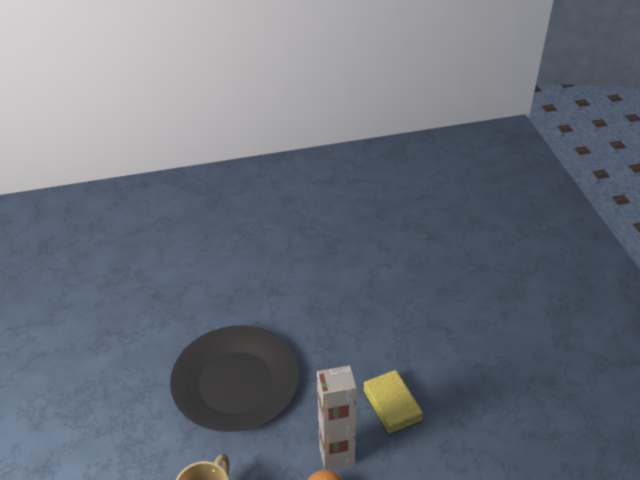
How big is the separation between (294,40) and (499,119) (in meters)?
0.575

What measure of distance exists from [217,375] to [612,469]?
2.177 feet

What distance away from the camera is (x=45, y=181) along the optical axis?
1.700 m

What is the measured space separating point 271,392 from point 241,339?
12.5 cm

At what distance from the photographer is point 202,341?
4.481 feet

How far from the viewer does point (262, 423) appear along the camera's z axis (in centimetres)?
123.9

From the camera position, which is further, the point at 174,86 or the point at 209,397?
the point at 174,86

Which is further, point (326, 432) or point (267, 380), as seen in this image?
point (267, 380)

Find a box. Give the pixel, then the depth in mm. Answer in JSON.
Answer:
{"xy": [337, 416], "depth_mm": 1100}

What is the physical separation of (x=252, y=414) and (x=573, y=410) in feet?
1.757

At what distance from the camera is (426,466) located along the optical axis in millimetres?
1203

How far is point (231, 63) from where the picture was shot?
160.3 cm

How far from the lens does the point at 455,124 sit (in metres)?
1.854

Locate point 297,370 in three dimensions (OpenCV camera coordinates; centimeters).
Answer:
(-3.9, 22.5, 131.3)

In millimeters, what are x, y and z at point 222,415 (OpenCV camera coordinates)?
(-162, 292, 1268)

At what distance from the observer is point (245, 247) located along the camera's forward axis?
156.3cm

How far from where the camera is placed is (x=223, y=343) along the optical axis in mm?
1371
